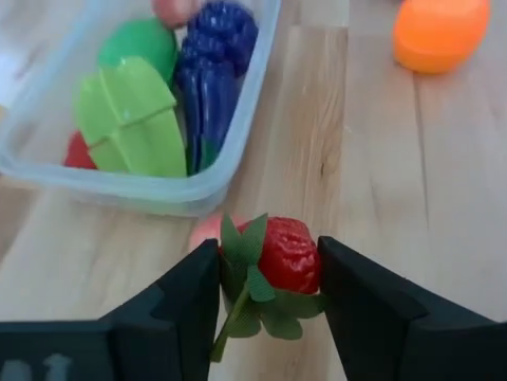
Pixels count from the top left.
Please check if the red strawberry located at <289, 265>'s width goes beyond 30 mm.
No

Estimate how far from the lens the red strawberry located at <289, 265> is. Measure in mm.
Looks like 93 mm.

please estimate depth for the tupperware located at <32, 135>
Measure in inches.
About 6.7 in from the camera.

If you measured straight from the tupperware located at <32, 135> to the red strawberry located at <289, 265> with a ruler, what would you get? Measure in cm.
My estimate is 14.9 cm.

